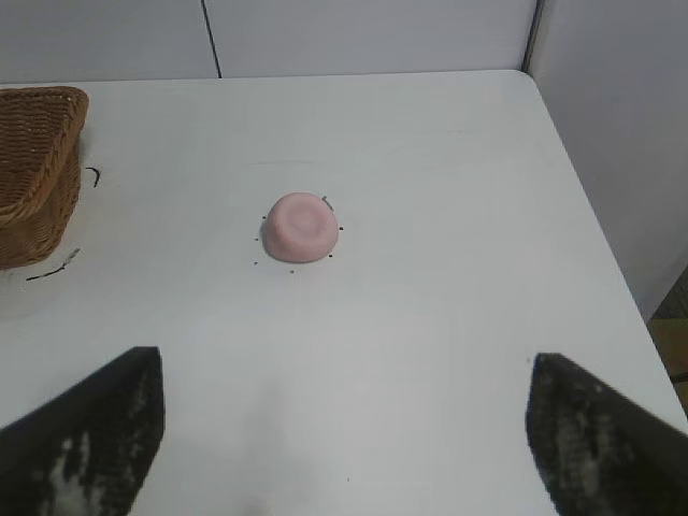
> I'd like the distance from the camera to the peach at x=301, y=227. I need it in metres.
0.471
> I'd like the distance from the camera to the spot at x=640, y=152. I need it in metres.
0.684
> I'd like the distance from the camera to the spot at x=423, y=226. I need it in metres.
0.513
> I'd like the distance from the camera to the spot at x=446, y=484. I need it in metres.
0.344
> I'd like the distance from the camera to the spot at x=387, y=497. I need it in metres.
0.338
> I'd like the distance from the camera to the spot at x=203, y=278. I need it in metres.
0.464
